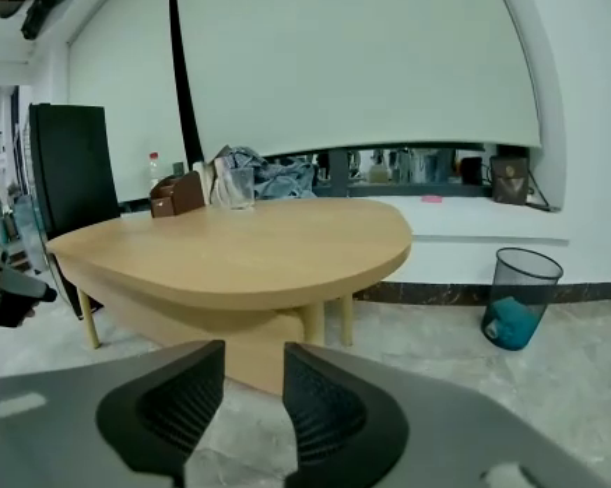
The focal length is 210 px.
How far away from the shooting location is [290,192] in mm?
820

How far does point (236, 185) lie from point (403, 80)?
785mm

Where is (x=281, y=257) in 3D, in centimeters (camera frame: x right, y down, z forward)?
(-2.1, 1.3, 19.0)

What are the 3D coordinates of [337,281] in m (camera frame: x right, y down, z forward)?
(0.023, 0.026, 0.148)

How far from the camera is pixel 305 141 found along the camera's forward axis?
0.909 metres

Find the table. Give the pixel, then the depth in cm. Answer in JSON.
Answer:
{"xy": [252, 250], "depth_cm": 21.1}

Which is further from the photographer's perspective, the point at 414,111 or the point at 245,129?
the point at 245,129

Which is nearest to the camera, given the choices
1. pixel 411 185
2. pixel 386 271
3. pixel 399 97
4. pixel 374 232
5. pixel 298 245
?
pixel 386 271

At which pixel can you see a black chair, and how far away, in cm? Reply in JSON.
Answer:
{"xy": [72, 172], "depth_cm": 54.1}

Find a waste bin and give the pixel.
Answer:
(520,295)

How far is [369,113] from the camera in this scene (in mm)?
783

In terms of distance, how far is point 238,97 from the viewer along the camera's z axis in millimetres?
897

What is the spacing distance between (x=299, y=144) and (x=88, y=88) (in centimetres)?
206.3

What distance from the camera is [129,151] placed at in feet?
3.594

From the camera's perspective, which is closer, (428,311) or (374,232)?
(374,232)

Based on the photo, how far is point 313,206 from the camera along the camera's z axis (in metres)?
0.464

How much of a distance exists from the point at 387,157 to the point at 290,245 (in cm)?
99.0

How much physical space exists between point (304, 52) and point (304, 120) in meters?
0.316

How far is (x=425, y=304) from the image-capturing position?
0.793 m

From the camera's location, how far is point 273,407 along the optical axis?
43.3cm
